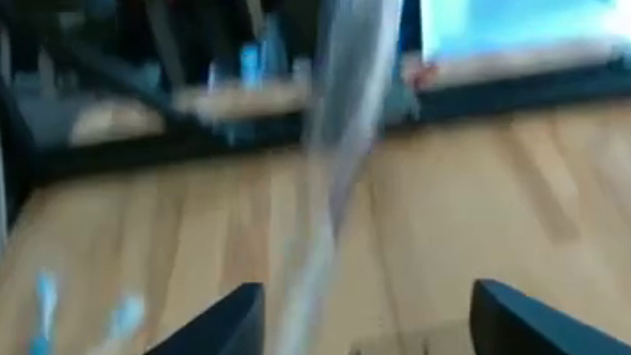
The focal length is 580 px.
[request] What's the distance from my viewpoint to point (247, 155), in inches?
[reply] Roughly 25.2 inches
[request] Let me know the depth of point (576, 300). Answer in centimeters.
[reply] Roughly 41.4 centimeters
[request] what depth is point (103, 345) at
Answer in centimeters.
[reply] Roughly 44.6 centimeters
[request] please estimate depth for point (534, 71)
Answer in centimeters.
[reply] Roughly 66.3 centimeters
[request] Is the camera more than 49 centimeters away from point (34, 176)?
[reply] Yes
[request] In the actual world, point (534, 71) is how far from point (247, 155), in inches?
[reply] Roughly 13.4 inches
